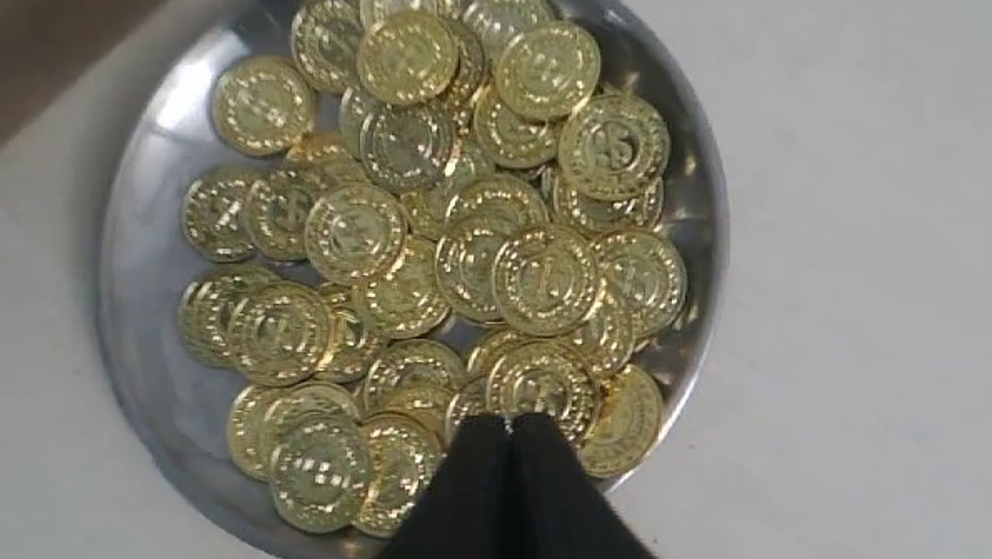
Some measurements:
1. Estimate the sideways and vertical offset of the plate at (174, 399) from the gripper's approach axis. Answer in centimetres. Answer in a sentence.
To center the plate at (174, 399) on the tool axis, the gripper moves 10.3 cm left and 6.7 cm down.
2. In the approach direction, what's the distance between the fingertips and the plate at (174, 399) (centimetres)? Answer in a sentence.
In the gripper's forward direction, the gap from the tips to the plate at (174, 399) measures 13.1 cm.
